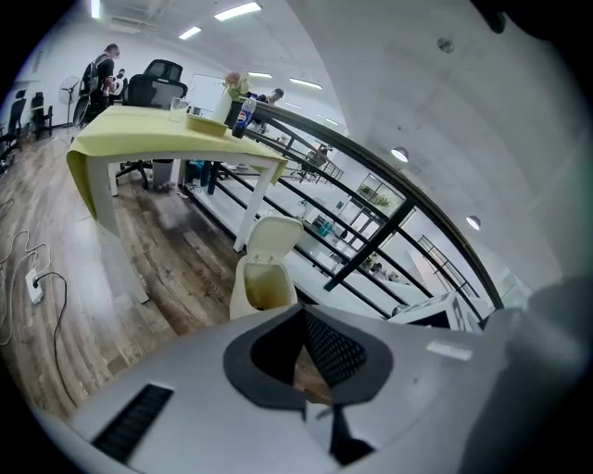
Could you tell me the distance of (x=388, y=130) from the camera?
319.2 centimetres

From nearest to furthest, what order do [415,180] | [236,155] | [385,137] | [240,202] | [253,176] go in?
[236,155] < [240,202] < [253,176] < [385,137] < [415,180]

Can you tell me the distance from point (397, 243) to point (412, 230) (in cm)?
113.6

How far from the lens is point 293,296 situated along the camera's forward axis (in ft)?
1.72

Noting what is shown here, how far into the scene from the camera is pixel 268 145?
0.84 m

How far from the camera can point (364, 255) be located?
0.82 metres

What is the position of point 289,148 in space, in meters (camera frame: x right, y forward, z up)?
(-0.136, 2.042, 1.409)

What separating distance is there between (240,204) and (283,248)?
0.77 metres

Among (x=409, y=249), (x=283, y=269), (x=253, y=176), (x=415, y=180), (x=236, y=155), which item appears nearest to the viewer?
(x=236, y=155)

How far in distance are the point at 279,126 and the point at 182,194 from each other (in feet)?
4.60

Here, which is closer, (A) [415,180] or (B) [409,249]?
(A) [415,180]

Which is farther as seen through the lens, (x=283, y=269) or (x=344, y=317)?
(x=283, y=269)

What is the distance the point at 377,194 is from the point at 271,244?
7155mm

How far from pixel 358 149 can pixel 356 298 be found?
1166mm

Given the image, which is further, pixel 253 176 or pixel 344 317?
pixel 253 176

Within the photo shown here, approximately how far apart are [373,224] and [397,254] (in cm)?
202.5

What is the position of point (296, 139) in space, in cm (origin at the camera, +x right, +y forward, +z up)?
(-1.7, 200.0, 156.1)

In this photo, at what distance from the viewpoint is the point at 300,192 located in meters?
0.88

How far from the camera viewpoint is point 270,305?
2.391 ft

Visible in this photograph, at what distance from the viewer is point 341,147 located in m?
0.67

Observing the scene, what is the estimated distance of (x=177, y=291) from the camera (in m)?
0.61

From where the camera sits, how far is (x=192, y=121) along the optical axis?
328 millimetres

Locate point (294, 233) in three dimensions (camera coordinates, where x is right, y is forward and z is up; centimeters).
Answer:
(-1.5, 53.2, 0.7)
